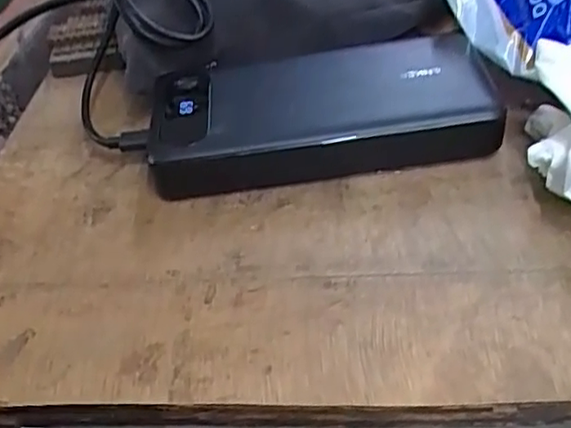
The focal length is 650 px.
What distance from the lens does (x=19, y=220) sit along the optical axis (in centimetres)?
29.5

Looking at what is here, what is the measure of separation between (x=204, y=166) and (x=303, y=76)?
0.219 ft

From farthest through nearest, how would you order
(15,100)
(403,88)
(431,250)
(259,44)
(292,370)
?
(15,100), (259,44), (403,88), (431,250), (292,370)

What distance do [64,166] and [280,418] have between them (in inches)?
6.71

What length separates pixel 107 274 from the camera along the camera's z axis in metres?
0.26

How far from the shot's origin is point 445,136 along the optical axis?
10.85 inches

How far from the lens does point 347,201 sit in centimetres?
27.8

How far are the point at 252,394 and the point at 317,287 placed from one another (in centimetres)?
4.9

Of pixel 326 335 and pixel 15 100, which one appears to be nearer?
pixel 326 335

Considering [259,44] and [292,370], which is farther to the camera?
[259,44]

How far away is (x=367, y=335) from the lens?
22.9 centimetres

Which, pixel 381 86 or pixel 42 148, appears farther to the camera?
pixel 42 148

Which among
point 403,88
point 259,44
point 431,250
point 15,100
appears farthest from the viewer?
point 15,100

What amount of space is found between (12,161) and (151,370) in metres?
0.15

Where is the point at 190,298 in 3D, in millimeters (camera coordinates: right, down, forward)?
(-36, 32, 248)

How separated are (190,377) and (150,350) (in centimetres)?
2.0

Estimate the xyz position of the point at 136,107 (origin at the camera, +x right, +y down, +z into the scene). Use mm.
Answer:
(-76, -54, 332)

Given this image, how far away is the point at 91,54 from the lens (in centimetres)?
37.8

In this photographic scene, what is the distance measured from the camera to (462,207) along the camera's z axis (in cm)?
27.0

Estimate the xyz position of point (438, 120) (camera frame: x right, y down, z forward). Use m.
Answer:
(0.064, -0.039, 0.273)

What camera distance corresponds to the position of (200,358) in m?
0.23

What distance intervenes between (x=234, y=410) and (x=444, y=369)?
0.07 meters

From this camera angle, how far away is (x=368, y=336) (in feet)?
0.75
